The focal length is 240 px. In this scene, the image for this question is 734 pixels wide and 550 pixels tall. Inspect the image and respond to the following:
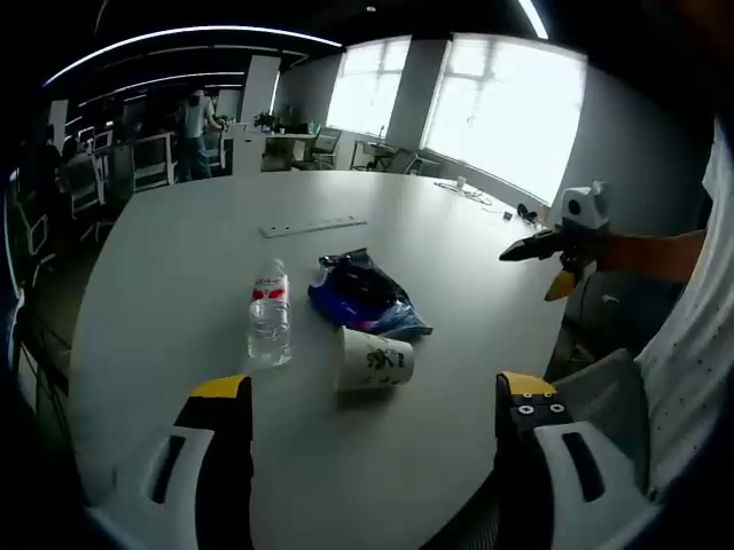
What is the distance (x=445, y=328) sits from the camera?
1.244 ft

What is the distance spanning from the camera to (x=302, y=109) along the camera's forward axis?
4.494m

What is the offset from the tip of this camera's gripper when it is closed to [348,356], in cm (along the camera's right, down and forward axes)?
(-2.3, 3.4, 10.5)

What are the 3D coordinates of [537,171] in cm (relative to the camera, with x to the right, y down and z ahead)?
(161.2, -99.7, 183.6)

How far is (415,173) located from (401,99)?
4.525 feet

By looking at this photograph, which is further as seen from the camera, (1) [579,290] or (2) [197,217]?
(1) [579,290]

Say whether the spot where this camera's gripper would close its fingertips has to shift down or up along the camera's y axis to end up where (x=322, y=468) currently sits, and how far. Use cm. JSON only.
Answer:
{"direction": "down", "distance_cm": 13.8}

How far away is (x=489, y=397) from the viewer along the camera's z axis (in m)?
0.276

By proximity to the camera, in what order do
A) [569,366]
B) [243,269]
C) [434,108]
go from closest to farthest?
[243,269]
[569,366]
[434,108]

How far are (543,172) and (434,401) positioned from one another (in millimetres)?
2477

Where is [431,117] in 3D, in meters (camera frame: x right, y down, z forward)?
(0.725, -1.950, 2.533)

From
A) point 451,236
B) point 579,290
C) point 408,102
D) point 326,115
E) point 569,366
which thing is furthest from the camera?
point 326,115

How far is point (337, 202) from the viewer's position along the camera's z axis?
2.511 feet

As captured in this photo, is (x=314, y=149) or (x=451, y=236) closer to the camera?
(x=451, y=236)

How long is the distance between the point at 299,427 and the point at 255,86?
20.936ft

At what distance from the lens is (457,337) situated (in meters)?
0.367

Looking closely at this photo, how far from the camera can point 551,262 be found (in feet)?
2.711

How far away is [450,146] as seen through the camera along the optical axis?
2.508m

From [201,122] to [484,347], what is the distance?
112.29 inches

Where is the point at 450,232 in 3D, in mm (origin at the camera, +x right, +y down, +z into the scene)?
(252, -133, 769)

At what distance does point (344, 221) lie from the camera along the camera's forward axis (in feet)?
2.096

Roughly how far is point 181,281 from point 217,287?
7.7 cm

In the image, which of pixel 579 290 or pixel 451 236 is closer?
pixel 451 236

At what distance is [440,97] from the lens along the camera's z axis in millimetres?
2352

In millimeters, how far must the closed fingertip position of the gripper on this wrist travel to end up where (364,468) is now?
153

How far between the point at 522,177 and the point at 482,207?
1.291 metres

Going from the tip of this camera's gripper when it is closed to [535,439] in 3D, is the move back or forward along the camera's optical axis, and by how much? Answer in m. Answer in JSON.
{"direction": "back", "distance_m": 0.073}
